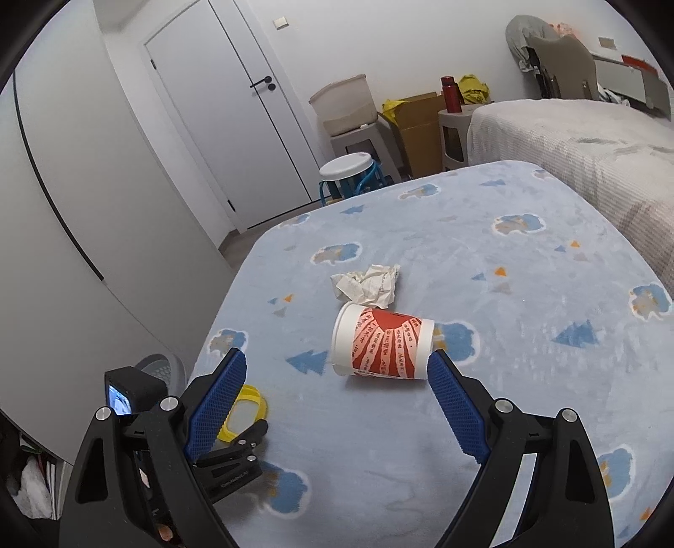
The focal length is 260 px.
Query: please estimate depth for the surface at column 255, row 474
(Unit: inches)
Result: 6.4 inches
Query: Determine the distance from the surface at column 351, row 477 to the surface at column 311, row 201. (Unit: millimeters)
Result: 1916 millimeters
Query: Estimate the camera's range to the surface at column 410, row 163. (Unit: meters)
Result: 1.349 meters
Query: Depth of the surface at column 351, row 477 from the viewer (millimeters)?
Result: 172 millimeters
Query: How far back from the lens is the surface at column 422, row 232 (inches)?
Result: 15.0 inches
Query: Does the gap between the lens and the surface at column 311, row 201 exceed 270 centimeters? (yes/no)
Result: no
